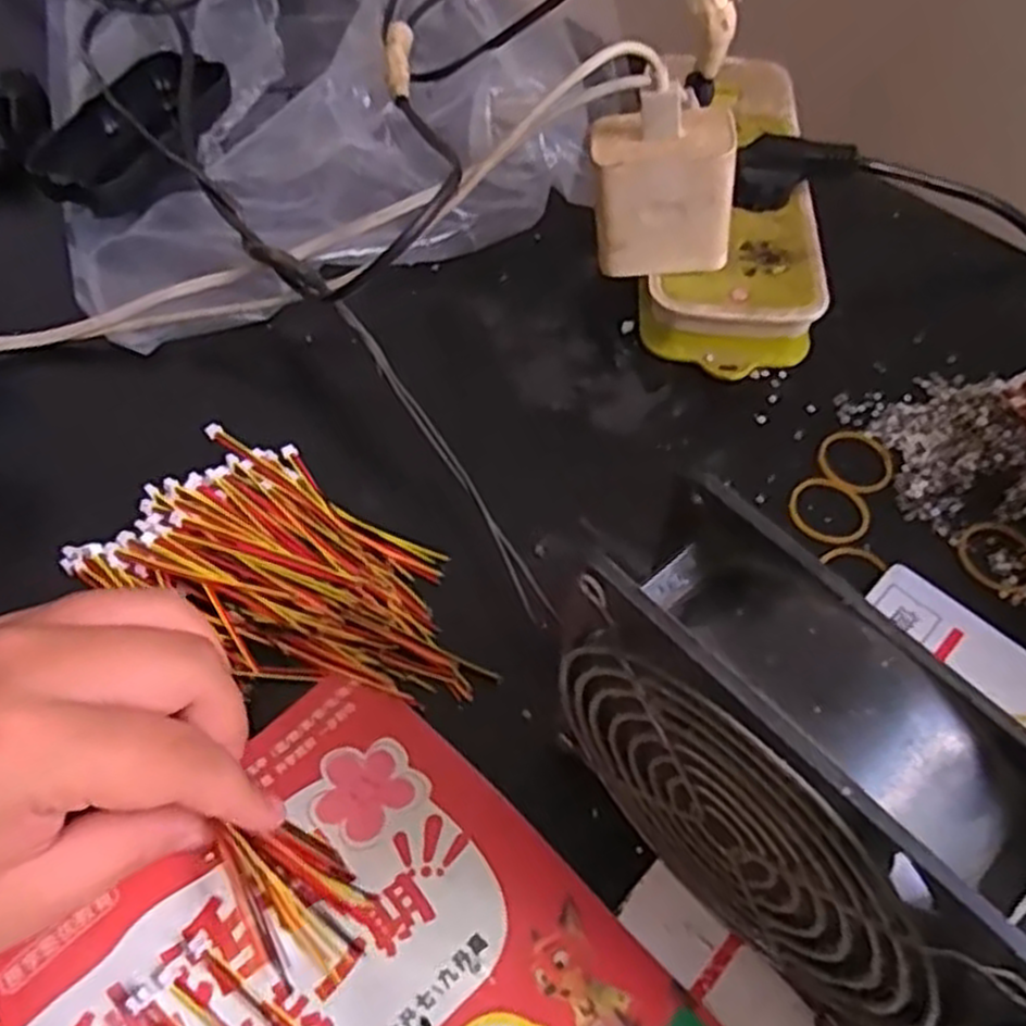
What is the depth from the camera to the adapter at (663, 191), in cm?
34.6
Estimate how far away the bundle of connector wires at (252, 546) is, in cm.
30.8
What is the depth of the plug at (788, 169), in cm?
38.9
